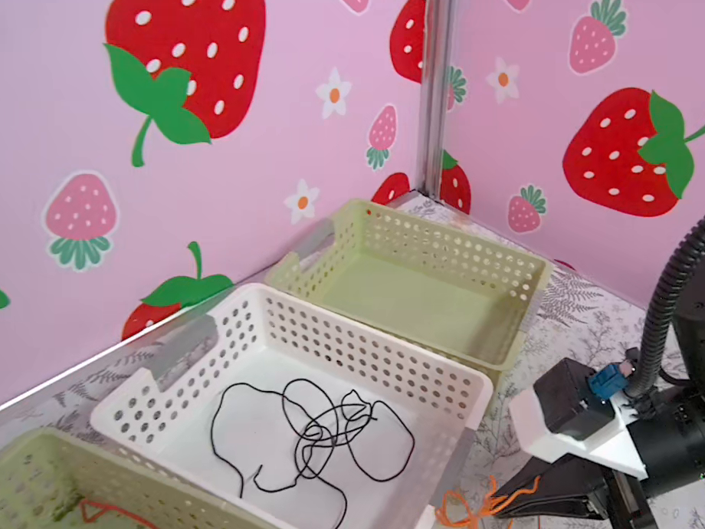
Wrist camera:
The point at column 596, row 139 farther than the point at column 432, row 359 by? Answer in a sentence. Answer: In this image, the point at column 596, row 139 is behind the point at column 432, row 359 by roughly 7.8 inches.
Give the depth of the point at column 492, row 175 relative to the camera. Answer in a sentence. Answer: The estimated depth of the point at column 492, row 175 from the camera is 34.3 inches.
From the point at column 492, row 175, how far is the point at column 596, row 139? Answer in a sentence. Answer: A straight line from the point at column 492, row 175 to the point at column 596, row 139 would be 8.0 inches long.
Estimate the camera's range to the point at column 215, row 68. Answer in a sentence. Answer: The camera depth at the point at column 215, row 68 is 24.8 inches.
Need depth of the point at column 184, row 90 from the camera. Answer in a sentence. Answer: The camera depth at the point at column 184, row 90 is 24.3 inches.
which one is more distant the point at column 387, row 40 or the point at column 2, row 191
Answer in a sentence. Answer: When the point at column 387, row 40 and the point at column 2, row 191 are compared by camera distance, the farther is the point at column 387, row 40.
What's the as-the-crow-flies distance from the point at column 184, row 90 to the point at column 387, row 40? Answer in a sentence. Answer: The distance from the point at column 184, row 90 to the point at column 387, row 40 is 12.4 inches.
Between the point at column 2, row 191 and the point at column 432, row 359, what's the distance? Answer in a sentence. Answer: The vector from the point at column 2, row 191 to the point at column 432, row 359 has a length of 16.5 inches.
